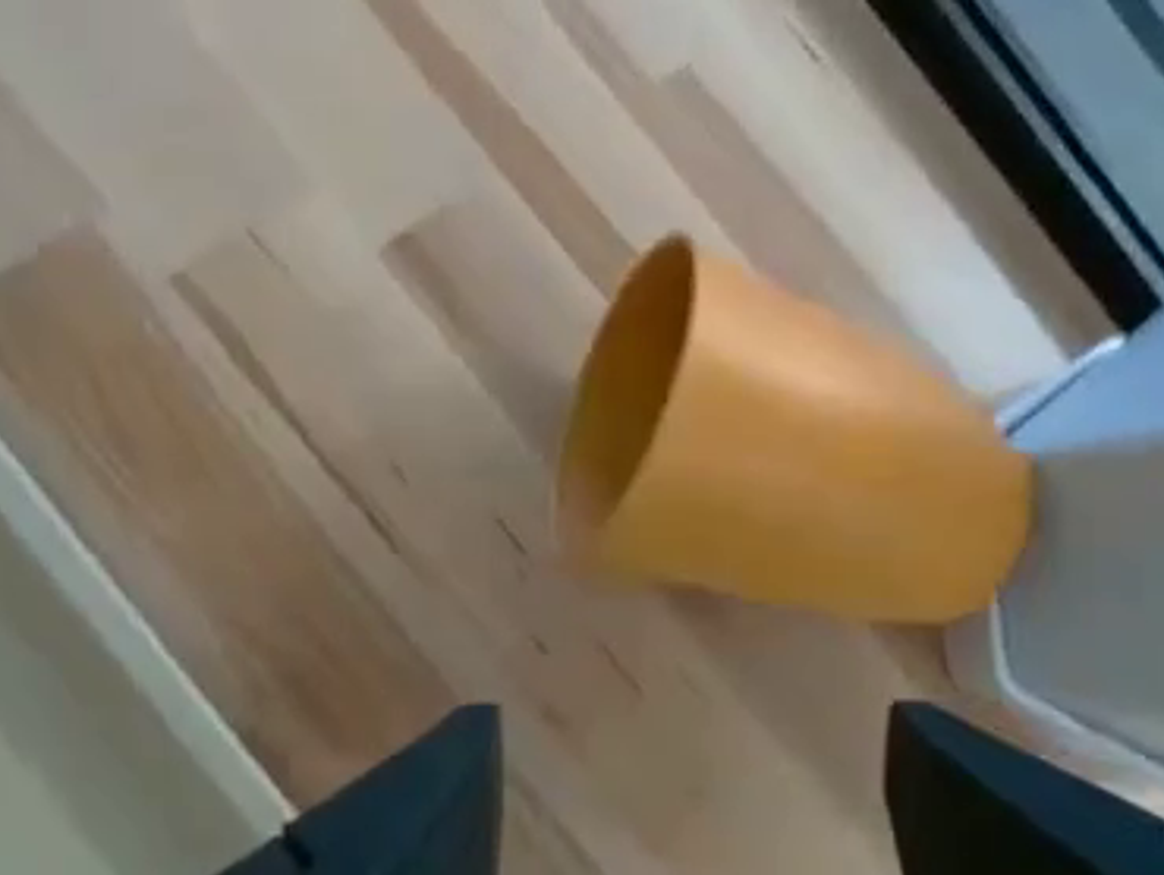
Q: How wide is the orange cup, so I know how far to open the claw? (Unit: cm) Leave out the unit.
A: 6.8
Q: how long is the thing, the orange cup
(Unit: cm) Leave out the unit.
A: 11.6
